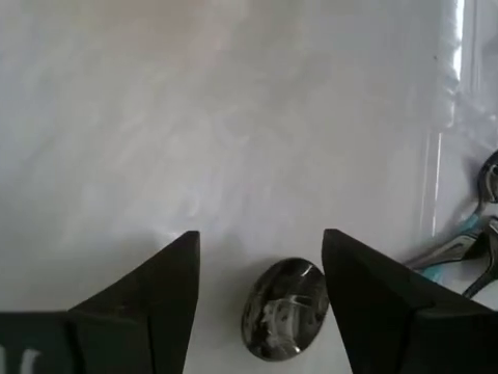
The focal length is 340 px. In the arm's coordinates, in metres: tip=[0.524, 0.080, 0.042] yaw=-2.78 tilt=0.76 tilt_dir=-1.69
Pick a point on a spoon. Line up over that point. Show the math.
Spoon: pixel (286, 305)
Going straight down, the gripper lands at: (212, 256)
Offset right in the picture ≈ 0.025 m
Offset up in the picture ≈ -0.020 m
Picture right, in the arm's axes = (cos(yaw), sin(yaw)) = (cos(-2.78), sin(-2.78)) = (-0.935, -0.354)
Picture up, in the arm's axes = (-sin(yaw), cos(yaw)) = (0.354, -0.935)
Move = offset right × picture right + offset up × picture up = 0.025 × (-0.935, -0.354) + (-0.020) × (0.354, -0.935) = (-0.030, 0.010) m
Goal = tip + move = (0.524, 0.080) + (-0.030, 0.010) = (0.494, 0.090) m
Length of the move = √((-0.030)² + 0.010²) = 0.032 m
Already lined up (within 0.02 m)? 0.032 ≥ 0.02, so no
